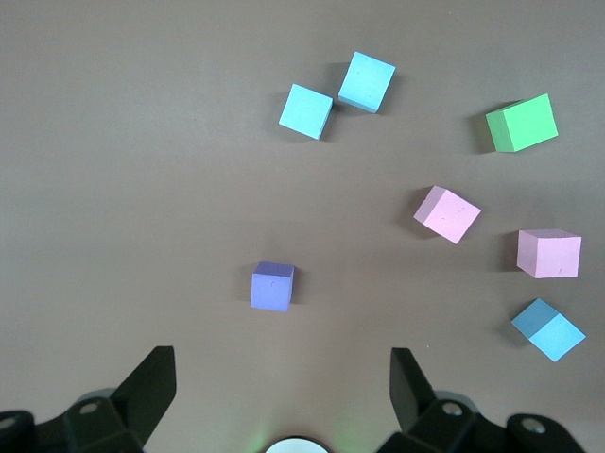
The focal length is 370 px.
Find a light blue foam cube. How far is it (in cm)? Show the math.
Location: (307, 108)
Opposite edges: (286, 104), (326, 119)
Size in pixels = √((326 - 286)² + (119 - 104)²) = 43 px
Real size ≈ 6.1 cm
Distance from the camera = focal length × real size / size in pixels = 370 × 6.1 / 43 = 52.5 cm
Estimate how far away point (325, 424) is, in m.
0.69
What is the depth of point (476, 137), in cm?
56.4
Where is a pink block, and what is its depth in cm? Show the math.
Location: (444, 212)
Opposite edges: (424, 200), (468, 227)
Size in pixels = √((468 - 424)² + (227 - 200)²) = 52 px
Real size ≈ 7.6 cm
Distance from the camera = focal length × real size / size in pixels = 370 × 7.6 / 52 = 54.1 cm
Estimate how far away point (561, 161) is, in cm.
56.2
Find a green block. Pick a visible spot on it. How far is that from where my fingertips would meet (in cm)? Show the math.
Where the fingertips would meet: at (282, 368), depth ≈ 16.4 cm
Green block: at (522, 125), depth ≈ 49.6 cm
Ahead = object depth - fingertip depth = 49.6 - 16.4 = 33.2 cm
Right of the fingertips ≈ 30.6 cm
Down from the fingertips ≈ -20.7 cm
Distance = √(ahead² + right² + down²) = √(33.2² + 30.6² + (-20.7)²) = 49.7 cm
